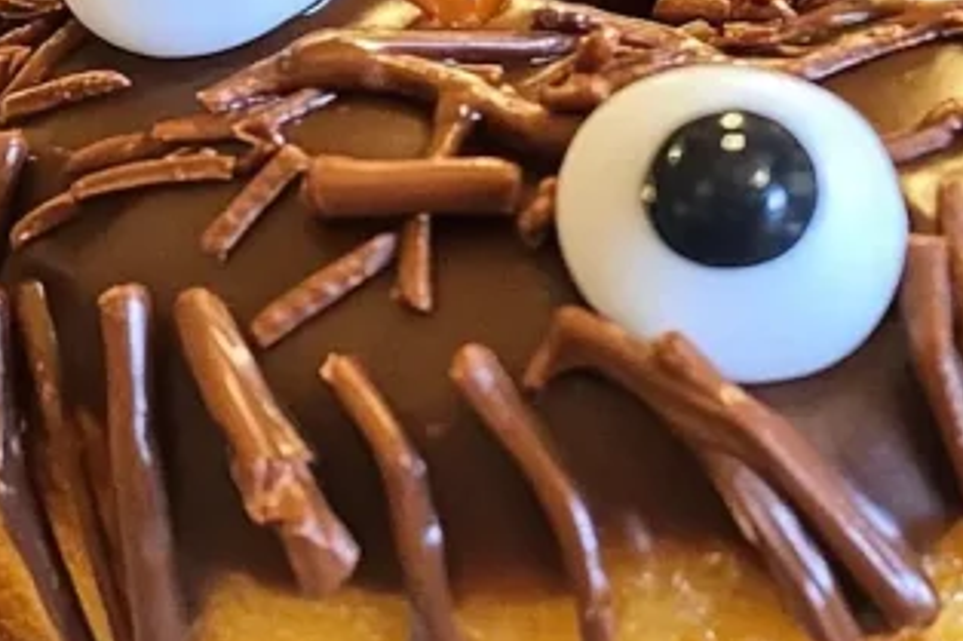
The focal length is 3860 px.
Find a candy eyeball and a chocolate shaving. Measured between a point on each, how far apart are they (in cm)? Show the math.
Candy eyeball: at (734, 219), depth ≈ 18.0 cm
Chocolate shaving: at (47, 568), depth ≈ 19.2 cm
Difference in the image plane ≈ 3.8 cm
Depth difference = 19.2 - 18.0 = 1.2 cm
Straight-line distance = sqrt(difference in the image plane^2 + depth difference^2) = sqrt(3.8^2 + 1.2^2) = 4.0 cm
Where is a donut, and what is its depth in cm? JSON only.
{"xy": [645, 243], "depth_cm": 18.1}
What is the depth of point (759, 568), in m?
0.184
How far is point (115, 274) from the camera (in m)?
0.191
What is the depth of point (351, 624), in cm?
18.8
